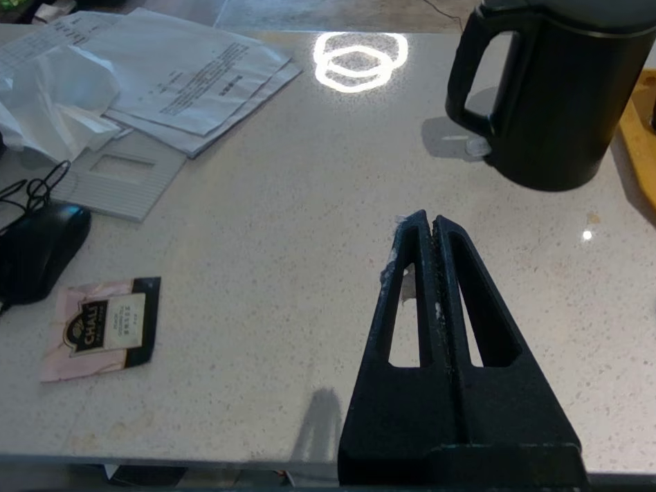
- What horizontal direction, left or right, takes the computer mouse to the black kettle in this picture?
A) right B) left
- A
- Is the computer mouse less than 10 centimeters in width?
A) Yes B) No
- A
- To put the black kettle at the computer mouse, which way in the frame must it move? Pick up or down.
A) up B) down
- B
